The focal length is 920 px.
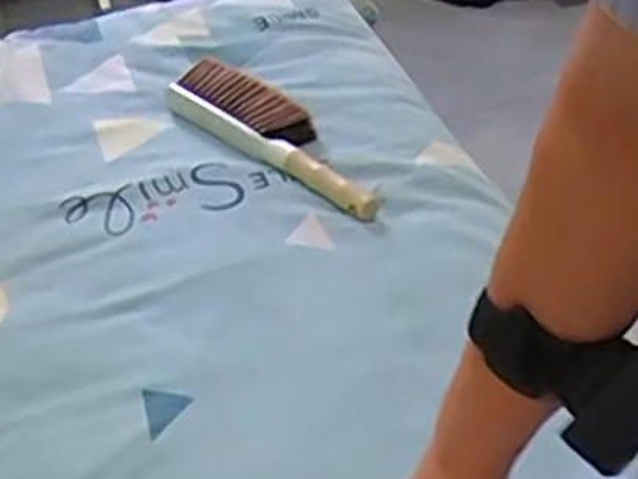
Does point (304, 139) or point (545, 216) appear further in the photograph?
point (304, 139)

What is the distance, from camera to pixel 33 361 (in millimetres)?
833

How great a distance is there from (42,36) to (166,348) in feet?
2.25

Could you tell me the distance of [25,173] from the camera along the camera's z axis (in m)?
1.06

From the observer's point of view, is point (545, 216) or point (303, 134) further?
point (303, 134)

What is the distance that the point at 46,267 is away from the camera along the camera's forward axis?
3.068 ft

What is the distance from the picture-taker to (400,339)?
81.5cm

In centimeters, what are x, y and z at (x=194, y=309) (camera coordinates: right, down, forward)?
(-11.5, 6.5, 85.8)

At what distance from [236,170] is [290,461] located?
0.39m

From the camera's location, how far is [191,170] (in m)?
1.03

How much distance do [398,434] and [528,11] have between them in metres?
2.13

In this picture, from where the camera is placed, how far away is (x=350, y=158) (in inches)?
40.40

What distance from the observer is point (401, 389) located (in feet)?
2.56

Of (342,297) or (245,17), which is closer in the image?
(342,297)

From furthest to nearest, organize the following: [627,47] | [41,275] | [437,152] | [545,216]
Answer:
[437,152], [41,275], [545,216], [627,47]

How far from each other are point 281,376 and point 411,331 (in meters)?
0.12

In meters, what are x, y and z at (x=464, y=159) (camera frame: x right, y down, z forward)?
(0.162, -0.089, 1.028)

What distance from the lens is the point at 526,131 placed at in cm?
257.3

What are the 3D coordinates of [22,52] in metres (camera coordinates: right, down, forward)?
(-0.413, -0.261, 1.308)

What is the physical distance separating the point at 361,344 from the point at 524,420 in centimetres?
34.0

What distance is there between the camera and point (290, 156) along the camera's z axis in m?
1.01

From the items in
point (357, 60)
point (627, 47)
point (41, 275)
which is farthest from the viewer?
point (357, 60)

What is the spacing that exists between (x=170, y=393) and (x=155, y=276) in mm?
167
